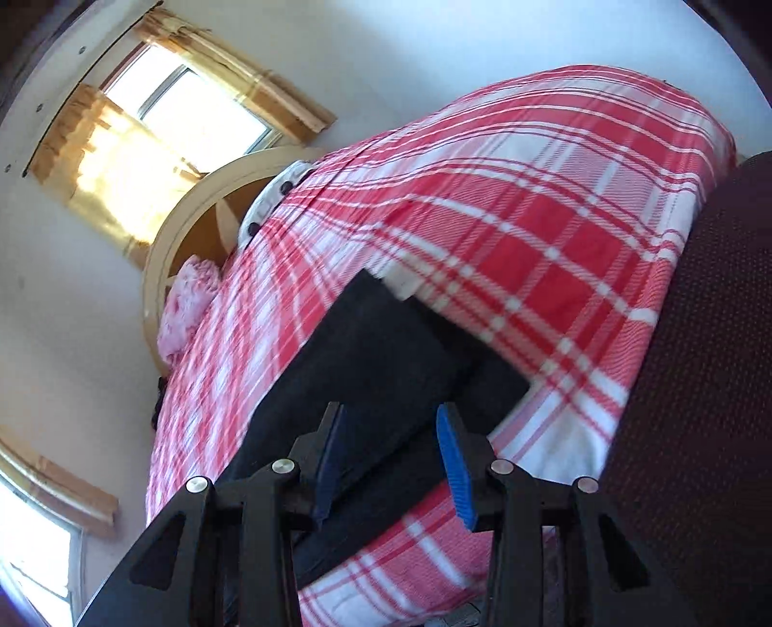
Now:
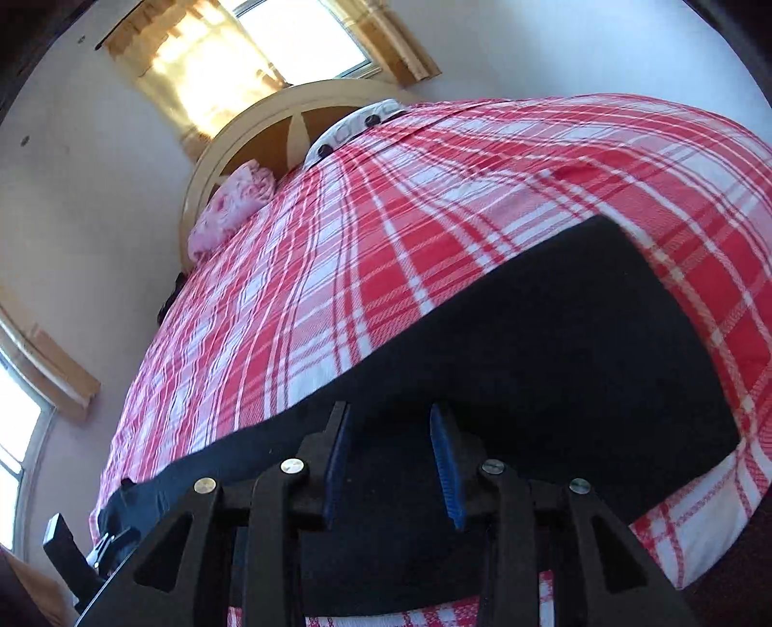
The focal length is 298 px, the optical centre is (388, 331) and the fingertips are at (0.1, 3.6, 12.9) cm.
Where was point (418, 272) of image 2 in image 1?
[304, 338]
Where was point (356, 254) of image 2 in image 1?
[277, 331]
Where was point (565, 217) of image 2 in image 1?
[384, 261]
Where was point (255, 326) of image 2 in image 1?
[228, 408]
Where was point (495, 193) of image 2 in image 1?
[350, 254]
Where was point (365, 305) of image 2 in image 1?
[279, 370]
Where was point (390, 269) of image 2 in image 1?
[291, 340]
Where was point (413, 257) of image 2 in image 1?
[303, 326]
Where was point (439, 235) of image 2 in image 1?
[317, 304]
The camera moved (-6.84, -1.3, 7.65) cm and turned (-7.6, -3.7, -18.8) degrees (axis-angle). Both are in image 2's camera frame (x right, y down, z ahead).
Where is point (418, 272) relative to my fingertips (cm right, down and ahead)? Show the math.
Match in image 1: (304, 338)
Lens distortion: small
Corrected for the turn = (304, 338) rotated by (7.6, 3.7, 18.8) degrees = (332, 275)
Shift in x = 332 - 418 = -86 px
Pixels from centre = 332 - 388 = -56 px
Depth = (focal length * move right - pixels from centre * move ahead) / shift = (298 * (-6.84) - (-56) * 7.65) / (-86) = (-2038.32 - (-428.4)) / (-86) = -1609.92 / (-86) = 18.7 cm
Right of the camera = (x - centre x) * depth / focal length = (418 - 388) * 18.7 / 298 = 1.9 cm
Down from the camera = (y - centre y) * depth / focal length = (272 - 331) * 18.7 / 298 = -3.7 cm
Offset = (right, down, depth) - fingertips = (1.9, -3.7, 18.7) - (0.1, 3.6, 12.9) = (1.8, -7.3, 5.8) cm
Is that point where the fingertips would close? no
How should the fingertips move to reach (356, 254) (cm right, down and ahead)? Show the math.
Match in image 1: (277, 331)
Lens distortion: too large to triangulate
Depth by eye ≈ 27.2 cm
Right of the camera ≈ -3.0 cm
Down from the camera ≈ -7.2 cm
Offset = (right, down, depth) - fingertips = (-3.0, -7.2, 27.2) - (0.1, 3.6, 12.9) = (-3.1, -10.8, 14.3) cm
Is that point where the fingertips would close? no
